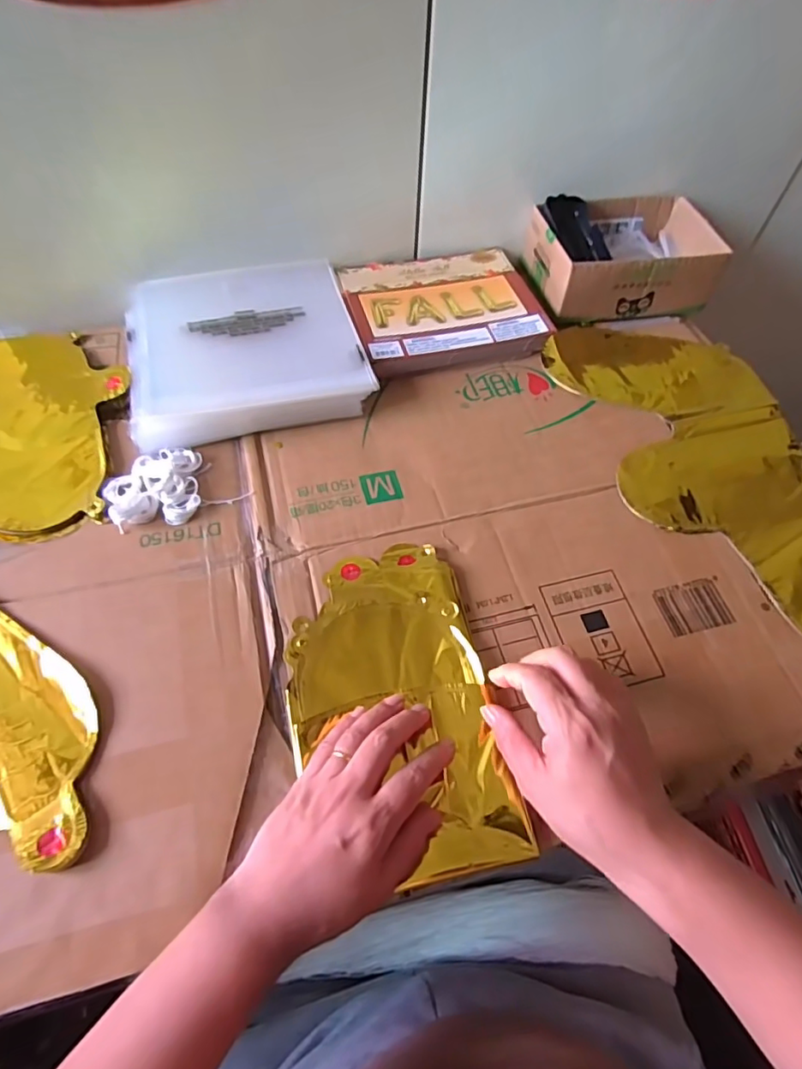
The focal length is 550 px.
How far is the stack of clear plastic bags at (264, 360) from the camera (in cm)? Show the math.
Opposite edges: (129, 414), (377, 378)
Physical size ≈ 25.0 cm
Size in the image = √((377 − 129)² + (414 − 378)²) = 251 px
Depth = focal length × physical size ÷ size in the image = 550 × 25.0 ÷ 251 = 54.8 cm
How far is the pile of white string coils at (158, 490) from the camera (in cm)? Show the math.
Opposite edges: (101, 494), (199, 494)
Physical size ≈ 8.3 cm
Size in the image = 199 − 101 = 98 px
Depth = focal length × physical size ÷ size in the image = 550 × 8.3 ÷ 98 = 46.6 cm
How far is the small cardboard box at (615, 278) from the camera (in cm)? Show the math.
Opposite edges: (524, 265), (731, 248)
Physical size ≈ 23.6 cm
Size in the image = √((731 − 524)² + (265 − 248)²) = 208 px
Depth = focal length × physical size ÷ size in the image = 550 × 23.6 ÷ 208 = 62.4 cm
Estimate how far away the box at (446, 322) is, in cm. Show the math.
Opposite edges: (353, 325), (534, 295)
Physical size ≈ 20.3 cm
Size in the image = √((534 − 353)² + (325 − 295)²) = 183 px
Depth = focal length × physical size ÷ size in the image = 550 × 20.3 ÷ 183 = 61.0 cm
